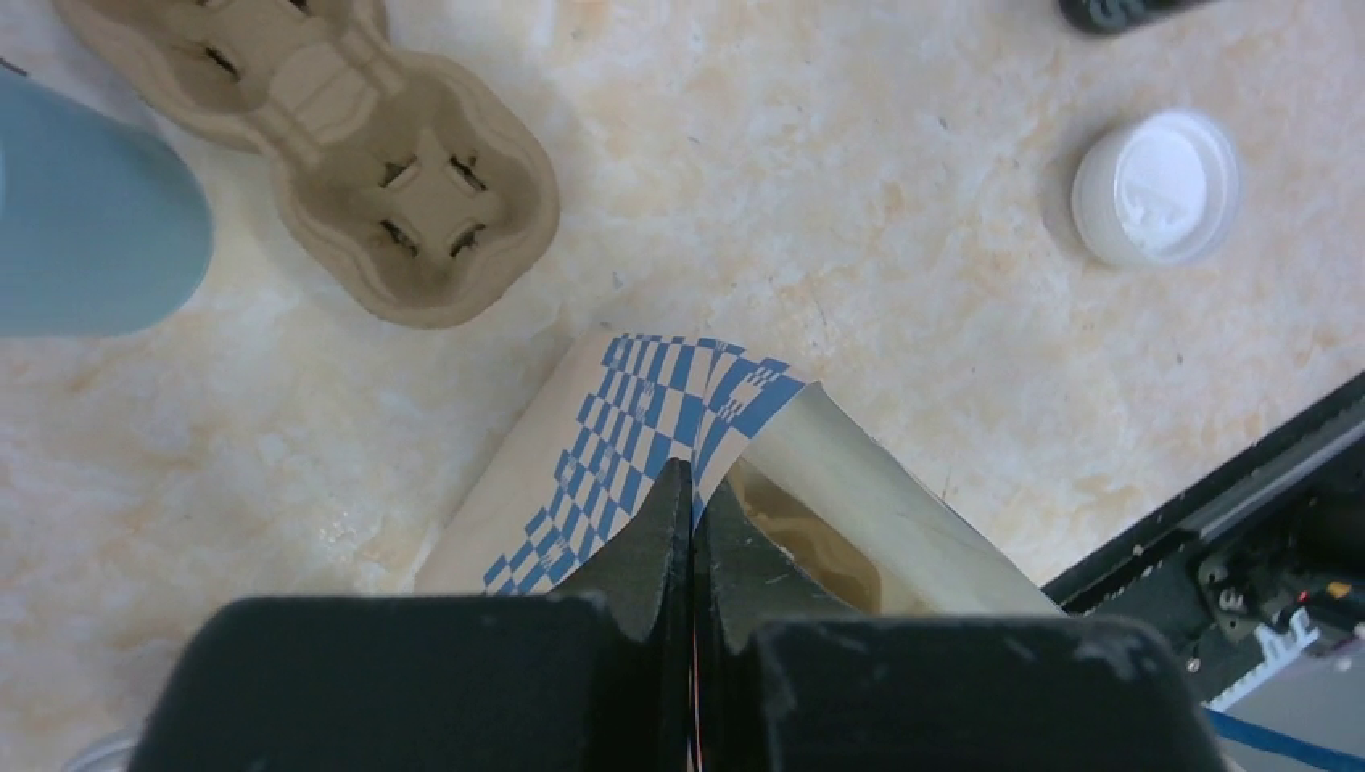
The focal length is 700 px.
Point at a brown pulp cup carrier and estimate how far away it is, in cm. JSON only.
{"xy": [414, 176], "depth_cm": 33.5}
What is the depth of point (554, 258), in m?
0.383
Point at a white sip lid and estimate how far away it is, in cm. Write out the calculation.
Location: (1158, 177)
Endpoints: (1074, 188), (1240, 188)
Size in the image = 1240 − 1074 = 166 px
Physical size ≈ 10.2 cm
Depth = focal length × physical size / size in the image = 700 × 10.2 / 166 = 43.0 cm
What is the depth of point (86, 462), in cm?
34.3
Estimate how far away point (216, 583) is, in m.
0.360
